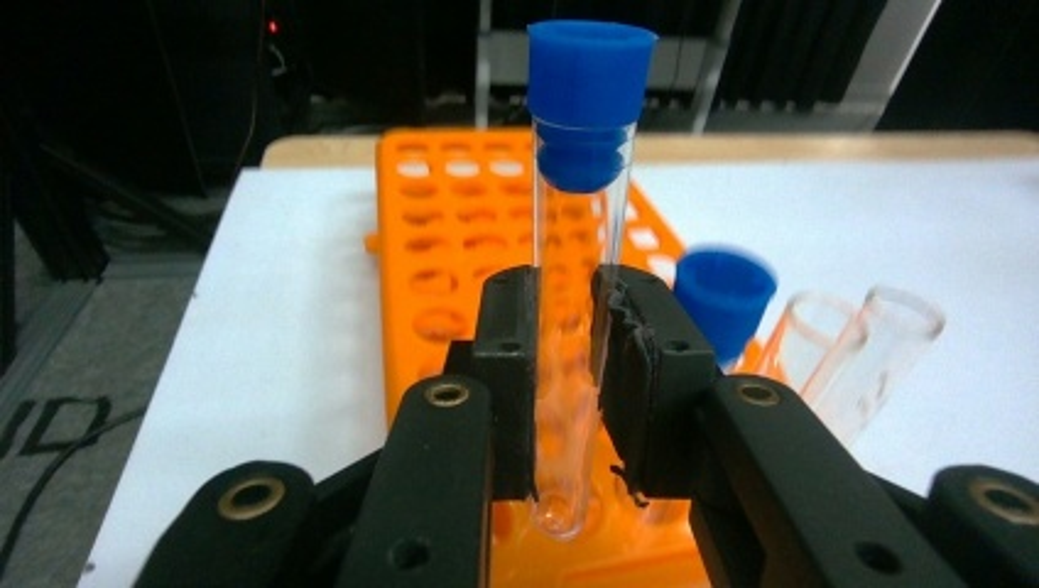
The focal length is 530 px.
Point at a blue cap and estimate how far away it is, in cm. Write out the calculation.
Position in the image: (724, 278)
Edge pixels: (701, 250), (754, 329)
Size in pixels = √((754 − 701)² + (329 − 250)²) = 95 px
Real size ≈ 1.5 cm
Distance from the camera = focal length × real size / size in pixels = 530 × 1.5 / 95 = 8.4 cm
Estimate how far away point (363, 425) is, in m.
0.201
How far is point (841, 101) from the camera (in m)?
2.405
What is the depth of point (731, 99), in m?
2.283
